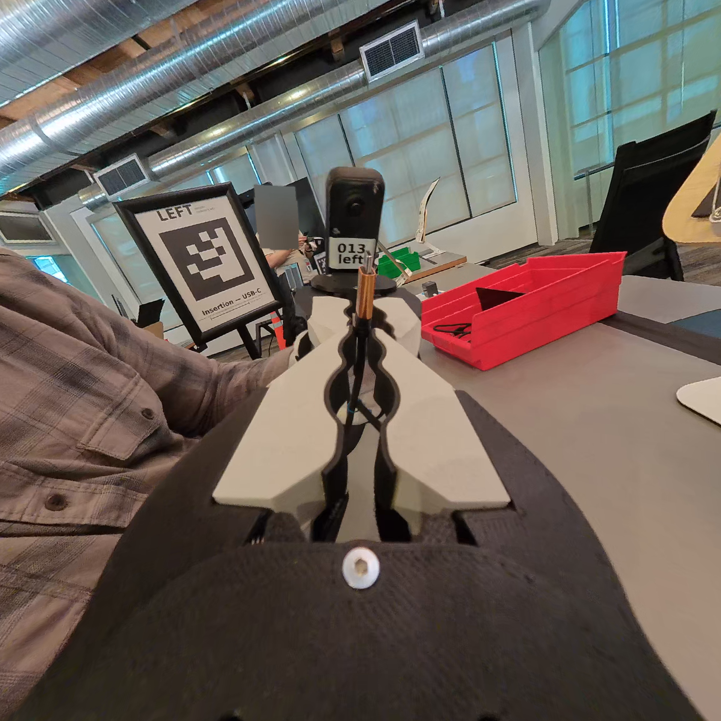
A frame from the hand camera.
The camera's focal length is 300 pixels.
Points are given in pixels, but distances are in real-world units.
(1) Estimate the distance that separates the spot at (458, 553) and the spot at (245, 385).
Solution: About 42.6cm.
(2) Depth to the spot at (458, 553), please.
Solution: About 5.2cm.
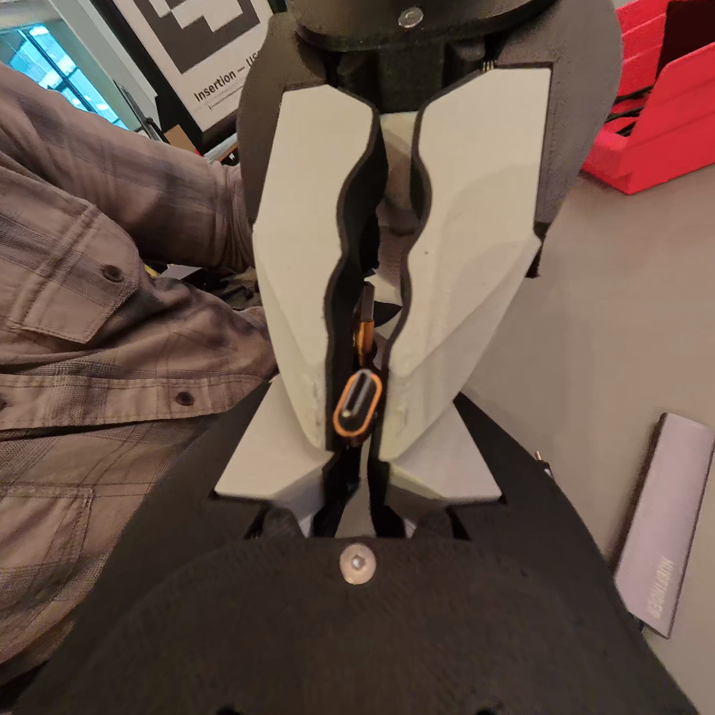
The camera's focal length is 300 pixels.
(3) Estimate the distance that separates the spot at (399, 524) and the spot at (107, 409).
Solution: About 20.1cm.
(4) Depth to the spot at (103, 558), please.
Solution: About 18.7cm.
